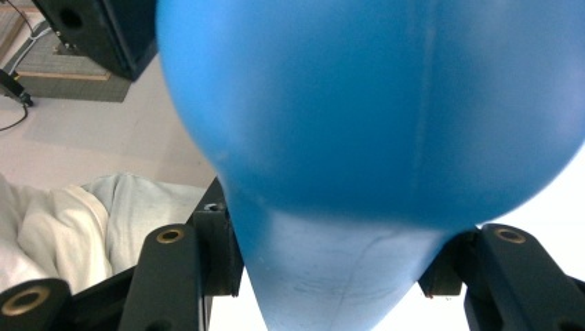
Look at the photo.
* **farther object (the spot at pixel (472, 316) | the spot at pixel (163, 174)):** the spot at pixel (163, 174)
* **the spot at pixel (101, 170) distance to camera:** 1084 millimetres
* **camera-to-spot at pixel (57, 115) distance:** 1217 millimetres
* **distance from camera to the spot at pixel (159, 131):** 1176 millimetres
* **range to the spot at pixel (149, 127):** 1186 millimetres
